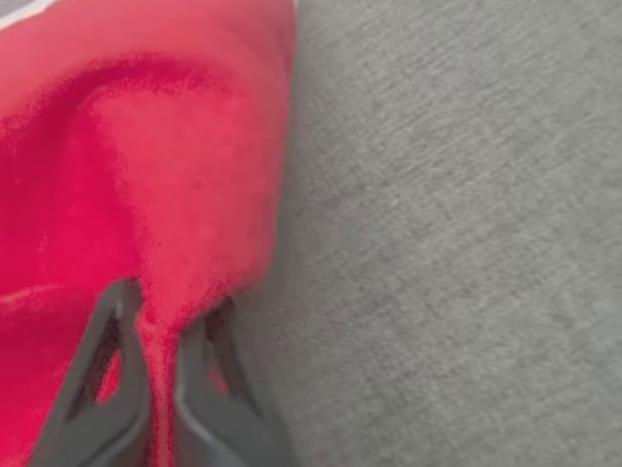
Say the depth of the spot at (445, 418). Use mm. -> Estimated at 136 mm.
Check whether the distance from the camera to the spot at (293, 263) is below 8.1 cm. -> No
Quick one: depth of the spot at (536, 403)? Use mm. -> Looks like 132 mm.
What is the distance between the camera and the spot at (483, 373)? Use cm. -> 13.7 cm from the camera.
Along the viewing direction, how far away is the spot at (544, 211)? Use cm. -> The depth is 14.5 cm.
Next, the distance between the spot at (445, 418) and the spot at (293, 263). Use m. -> 0.041 m
